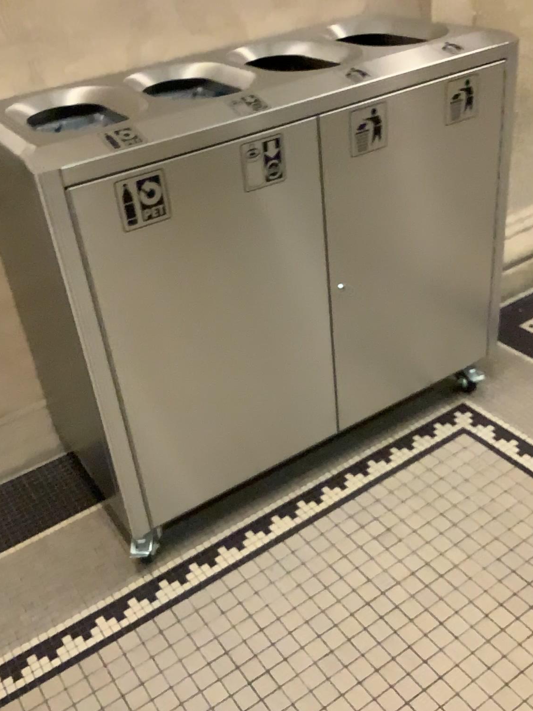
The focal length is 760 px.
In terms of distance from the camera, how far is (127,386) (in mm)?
1571

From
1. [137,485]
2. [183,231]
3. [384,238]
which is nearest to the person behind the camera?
[183,231]

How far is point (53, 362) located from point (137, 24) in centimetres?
92

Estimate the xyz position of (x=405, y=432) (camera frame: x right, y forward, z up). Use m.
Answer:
(0.40, 2.16, -0.22)

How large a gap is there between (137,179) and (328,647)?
103 cm

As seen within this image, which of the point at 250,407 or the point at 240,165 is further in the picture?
the point at 250,407

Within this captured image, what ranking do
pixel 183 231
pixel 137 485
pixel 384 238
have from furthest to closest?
pixel 384 238
pixel 137 485
pixel 183 231

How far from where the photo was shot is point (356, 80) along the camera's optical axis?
172cm

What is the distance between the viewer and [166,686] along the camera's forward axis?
5.18 feet

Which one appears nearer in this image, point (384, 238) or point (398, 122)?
point (398, 122)

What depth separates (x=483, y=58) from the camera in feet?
6.07

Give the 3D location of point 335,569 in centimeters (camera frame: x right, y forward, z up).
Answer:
(16, 179, -50)

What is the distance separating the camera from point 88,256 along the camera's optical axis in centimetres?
139

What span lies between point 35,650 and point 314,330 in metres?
0.94

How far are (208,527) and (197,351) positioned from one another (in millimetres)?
534

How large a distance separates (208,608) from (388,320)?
0.84 m

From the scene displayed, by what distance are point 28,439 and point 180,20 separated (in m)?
1.22

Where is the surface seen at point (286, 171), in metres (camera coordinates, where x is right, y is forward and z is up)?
(0.04, 1.55, 0.38)

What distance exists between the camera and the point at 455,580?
1721mm

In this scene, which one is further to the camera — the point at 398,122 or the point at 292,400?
the point at 292,400

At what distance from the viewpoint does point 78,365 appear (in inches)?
83.5

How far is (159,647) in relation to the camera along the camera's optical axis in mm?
1658

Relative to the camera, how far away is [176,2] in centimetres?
187
